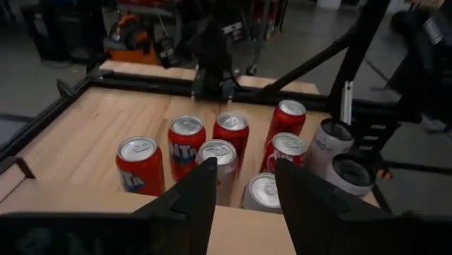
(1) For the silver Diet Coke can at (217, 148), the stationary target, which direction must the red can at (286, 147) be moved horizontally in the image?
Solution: left
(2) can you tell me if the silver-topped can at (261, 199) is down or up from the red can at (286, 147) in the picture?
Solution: down
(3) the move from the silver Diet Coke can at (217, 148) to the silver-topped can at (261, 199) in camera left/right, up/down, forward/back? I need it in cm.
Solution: 5.9 centimetres to the right, then 5.9 centimetres down, then 6.4 centimetres back
